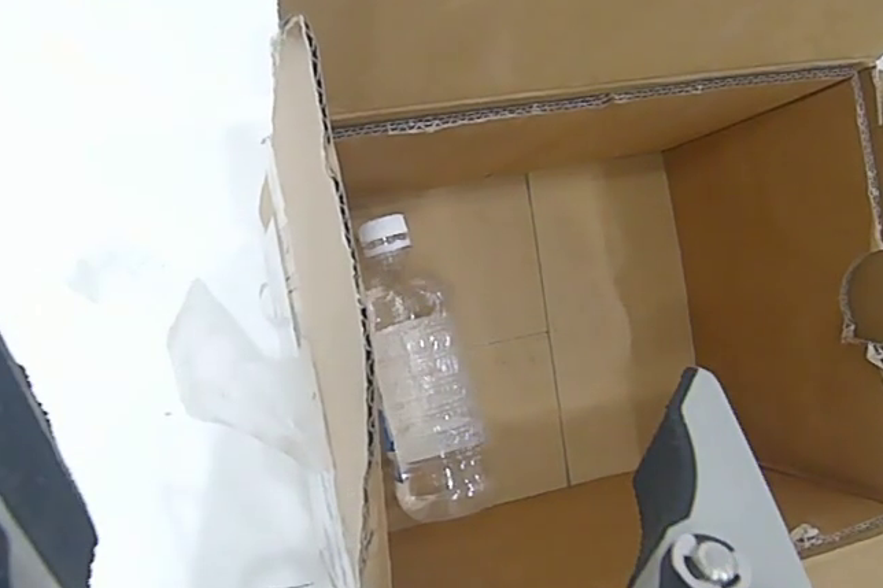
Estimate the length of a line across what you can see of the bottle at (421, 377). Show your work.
True size ≈ 19.0 cm
Endpoints: (386, 215), (452, 516)
Size in the image = √((452 - 386)² + (516 - 215)²) = 308 px
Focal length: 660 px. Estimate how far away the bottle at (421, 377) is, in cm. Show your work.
Depth = focal length × true size / size in the image = 660 × 19.0 / 308 = 40.7 cm
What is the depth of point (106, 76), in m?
0.400
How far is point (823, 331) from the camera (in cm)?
36.9
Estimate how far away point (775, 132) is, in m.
0.373
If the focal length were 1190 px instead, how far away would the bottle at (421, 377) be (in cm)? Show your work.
Depth = focal length × true size / size in the image = 1190 × 19.0 / 308 = 73.4 cm
